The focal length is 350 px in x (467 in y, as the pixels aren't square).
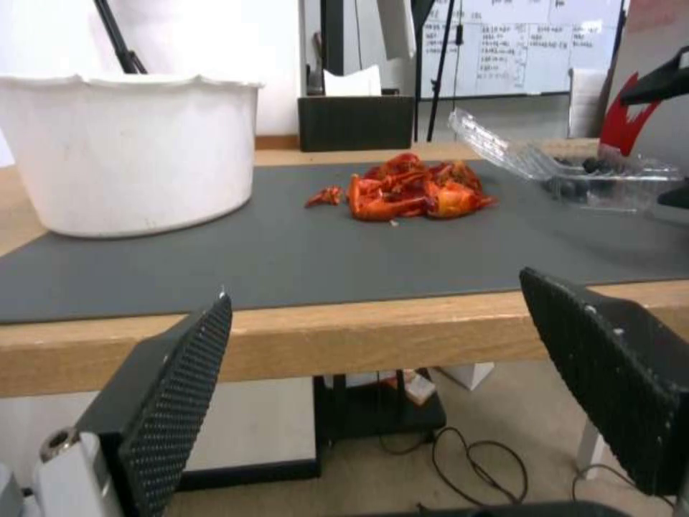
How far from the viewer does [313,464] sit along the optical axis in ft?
3.417

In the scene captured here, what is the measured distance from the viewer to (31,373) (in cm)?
16.9

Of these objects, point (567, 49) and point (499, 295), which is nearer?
point (499, 295)

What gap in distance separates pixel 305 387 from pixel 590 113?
1.788 meters

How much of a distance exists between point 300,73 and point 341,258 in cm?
58.2

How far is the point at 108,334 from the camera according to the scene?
0.172 metres

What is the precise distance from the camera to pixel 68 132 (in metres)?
0.242

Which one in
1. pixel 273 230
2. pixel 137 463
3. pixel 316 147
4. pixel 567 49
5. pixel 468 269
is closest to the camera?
pixel 137 463

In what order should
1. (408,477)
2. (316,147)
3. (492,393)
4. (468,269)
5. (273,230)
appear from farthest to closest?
(492,393) > (408,477) > (316,147) > (273,230) > (468,269)

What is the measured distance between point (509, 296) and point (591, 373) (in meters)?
0.112

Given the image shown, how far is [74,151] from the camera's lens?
0.248 metres

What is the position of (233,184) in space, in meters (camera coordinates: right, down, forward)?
(-0.102, -0.055, 0.323)

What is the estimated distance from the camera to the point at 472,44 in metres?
2.412

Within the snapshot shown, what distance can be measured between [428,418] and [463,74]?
2013 mm

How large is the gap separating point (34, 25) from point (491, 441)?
143.0cm

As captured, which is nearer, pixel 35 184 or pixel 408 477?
pixel 35 184

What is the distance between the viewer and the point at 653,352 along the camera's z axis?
73mm

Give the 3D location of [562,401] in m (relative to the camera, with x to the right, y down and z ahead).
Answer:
(0.820, 0.386, 1.289)

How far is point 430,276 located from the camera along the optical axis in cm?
21.4

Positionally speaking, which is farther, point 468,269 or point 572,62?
point 572,62

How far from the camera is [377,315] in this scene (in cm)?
18.0

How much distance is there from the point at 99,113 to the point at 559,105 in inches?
124.09

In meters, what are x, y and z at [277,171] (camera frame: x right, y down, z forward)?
(-0.096, -0.102, 0.510)
